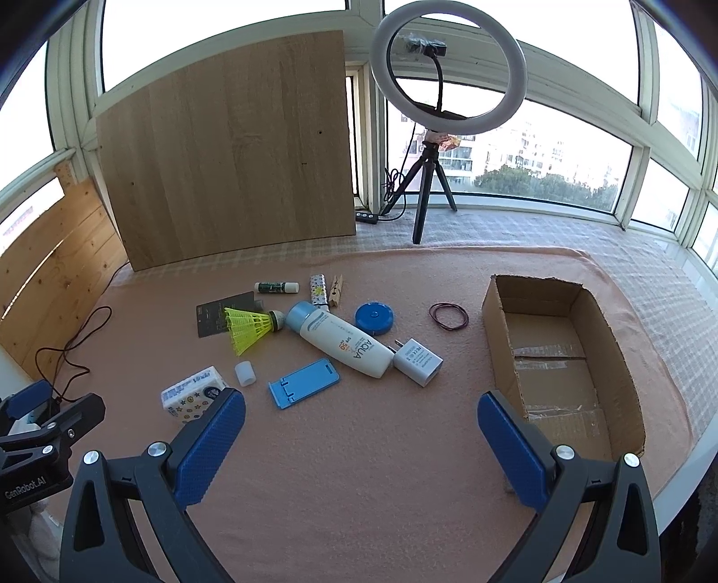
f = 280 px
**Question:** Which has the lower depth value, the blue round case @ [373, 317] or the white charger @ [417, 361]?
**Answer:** the white charger

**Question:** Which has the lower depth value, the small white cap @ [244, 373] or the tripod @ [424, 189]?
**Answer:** the small white cap

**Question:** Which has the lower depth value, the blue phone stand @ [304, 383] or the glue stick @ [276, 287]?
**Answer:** the blue phone stand

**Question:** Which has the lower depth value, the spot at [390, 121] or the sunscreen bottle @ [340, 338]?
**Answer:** the sunscreen bottle @ [340, 338]

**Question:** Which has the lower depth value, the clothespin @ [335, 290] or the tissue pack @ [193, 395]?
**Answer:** the tissue pack

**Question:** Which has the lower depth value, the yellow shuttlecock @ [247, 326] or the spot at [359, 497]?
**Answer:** the spot at [359, 497]

